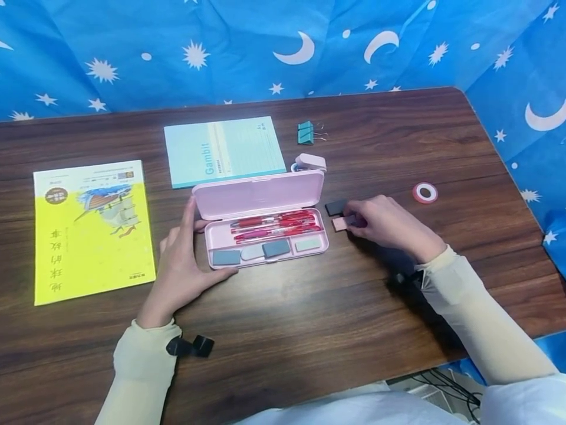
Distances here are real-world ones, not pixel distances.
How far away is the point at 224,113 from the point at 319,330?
0.49 metres

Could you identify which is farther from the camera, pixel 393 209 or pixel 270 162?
pixel 270 162

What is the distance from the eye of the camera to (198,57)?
18.81 inches

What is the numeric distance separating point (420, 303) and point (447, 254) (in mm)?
143

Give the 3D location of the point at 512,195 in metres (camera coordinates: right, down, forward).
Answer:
(0.475, -0.040, 0.579)

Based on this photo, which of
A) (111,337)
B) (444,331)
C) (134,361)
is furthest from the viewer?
(444,331)

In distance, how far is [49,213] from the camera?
46.4 centimetres

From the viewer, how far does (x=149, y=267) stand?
1.477 ft

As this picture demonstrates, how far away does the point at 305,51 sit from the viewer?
1.606 feet

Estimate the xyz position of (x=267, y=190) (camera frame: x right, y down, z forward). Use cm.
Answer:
(-2.5, -3.9, 45.8)

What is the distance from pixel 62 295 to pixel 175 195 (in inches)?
9.22

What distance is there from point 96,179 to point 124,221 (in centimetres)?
10.3

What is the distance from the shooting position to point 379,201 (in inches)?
17.03

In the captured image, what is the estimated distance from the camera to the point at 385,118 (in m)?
0.62

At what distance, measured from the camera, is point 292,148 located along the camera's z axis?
564mm

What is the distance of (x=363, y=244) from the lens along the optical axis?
0.50 meters

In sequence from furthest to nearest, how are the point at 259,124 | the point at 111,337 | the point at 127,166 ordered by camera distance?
1. the point at 259,124
2. the point at 127,166
3. the point at 111,337

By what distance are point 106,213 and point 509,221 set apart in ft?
2.44

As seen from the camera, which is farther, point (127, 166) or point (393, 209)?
point (127, 166)

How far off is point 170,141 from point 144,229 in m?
0.20

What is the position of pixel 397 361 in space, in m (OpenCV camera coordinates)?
(0.180, 0.259, 0.442)

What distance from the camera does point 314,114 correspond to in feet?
2.00

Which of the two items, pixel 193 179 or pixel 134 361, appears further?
pixel 193 179
